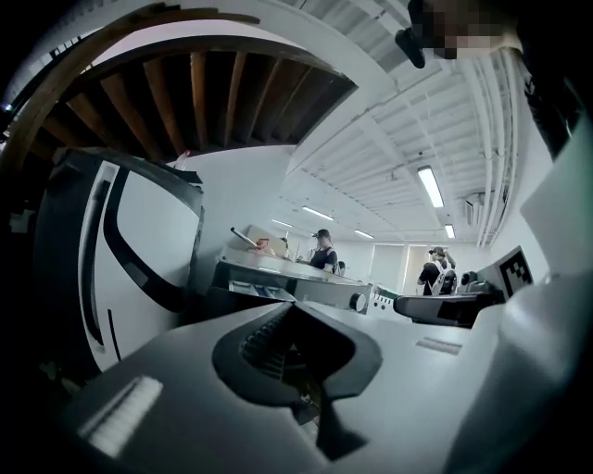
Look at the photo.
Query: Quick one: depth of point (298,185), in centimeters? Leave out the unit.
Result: 368.2
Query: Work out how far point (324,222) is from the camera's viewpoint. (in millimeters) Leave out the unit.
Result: 5760
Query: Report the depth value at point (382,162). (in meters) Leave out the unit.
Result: 2.037
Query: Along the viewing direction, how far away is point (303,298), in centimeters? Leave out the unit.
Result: 37.0
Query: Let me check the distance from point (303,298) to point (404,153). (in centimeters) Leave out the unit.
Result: 252.9
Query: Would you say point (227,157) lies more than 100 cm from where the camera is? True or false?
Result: True.
